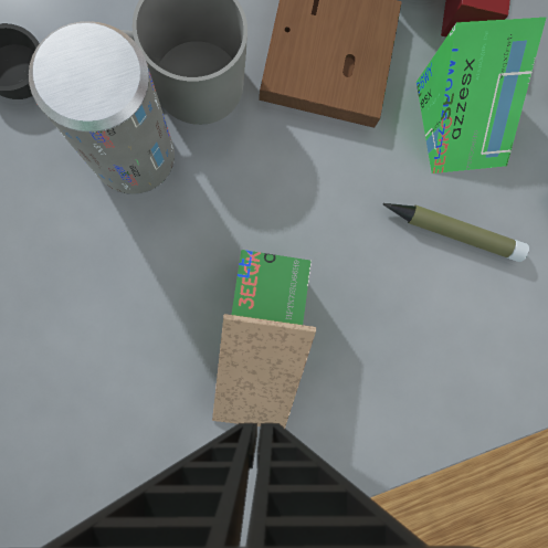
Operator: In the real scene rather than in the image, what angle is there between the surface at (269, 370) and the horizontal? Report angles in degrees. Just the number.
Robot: 50
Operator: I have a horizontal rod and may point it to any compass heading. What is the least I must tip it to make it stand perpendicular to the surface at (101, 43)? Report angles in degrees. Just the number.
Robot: 90
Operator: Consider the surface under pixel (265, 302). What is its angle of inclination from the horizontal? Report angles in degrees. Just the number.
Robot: 0
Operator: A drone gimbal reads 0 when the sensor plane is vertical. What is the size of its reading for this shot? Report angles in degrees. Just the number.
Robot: 81
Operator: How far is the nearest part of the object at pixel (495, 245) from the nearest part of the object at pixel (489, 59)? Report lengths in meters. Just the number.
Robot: 0.04
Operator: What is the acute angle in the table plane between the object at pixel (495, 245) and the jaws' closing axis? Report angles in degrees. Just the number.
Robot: 18
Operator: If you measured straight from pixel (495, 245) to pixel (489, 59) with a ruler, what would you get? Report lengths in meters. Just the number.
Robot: 0.14
